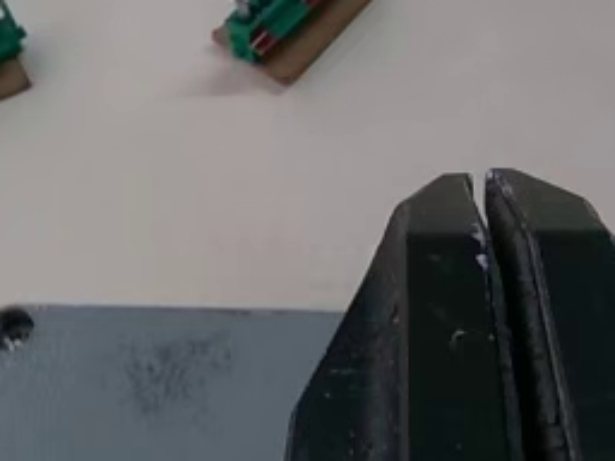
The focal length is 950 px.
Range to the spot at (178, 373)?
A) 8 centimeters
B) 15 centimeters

B)

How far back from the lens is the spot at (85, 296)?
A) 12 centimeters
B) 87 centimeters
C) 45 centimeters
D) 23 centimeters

D)

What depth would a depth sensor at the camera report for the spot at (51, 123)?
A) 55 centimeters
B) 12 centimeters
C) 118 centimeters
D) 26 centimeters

D)

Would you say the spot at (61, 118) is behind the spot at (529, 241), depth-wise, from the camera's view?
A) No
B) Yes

B)

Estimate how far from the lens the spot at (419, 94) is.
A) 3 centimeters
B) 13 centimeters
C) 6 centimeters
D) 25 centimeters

D)

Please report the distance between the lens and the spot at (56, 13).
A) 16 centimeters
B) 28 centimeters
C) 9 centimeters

B)

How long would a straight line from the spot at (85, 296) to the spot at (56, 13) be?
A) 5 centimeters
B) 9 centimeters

B)

